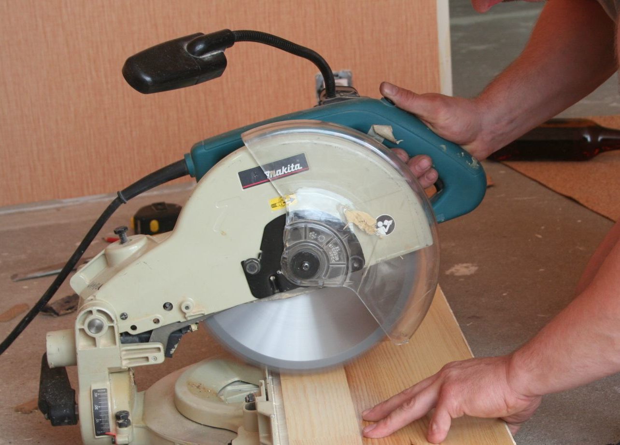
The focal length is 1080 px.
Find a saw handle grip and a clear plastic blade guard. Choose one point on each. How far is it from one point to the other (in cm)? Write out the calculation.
Saw handle grip: at (361, 117), depth ~ 127.8 cm
Clear plastic blade guard: at (351, 219), depth ~ 121.6 cm
Gap in the image plane ~ 12.1 cm
Depth gap = 127.8 - 121.6 = 6.2 cm
Distance = sqrt(gap in the image plane**2 + depth gap**2) = sqrt(12.1**2 + 6.2**2) = 13.6 cm
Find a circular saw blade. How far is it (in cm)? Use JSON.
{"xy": [312, 322], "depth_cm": 127.6}
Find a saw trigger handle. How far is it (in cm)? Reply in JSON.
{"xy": [445, 160], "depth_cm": 133.8}
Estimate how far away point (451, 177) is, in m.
1.350
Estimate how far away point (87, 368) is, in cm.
126.5
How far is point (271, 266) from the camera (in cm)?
122.3
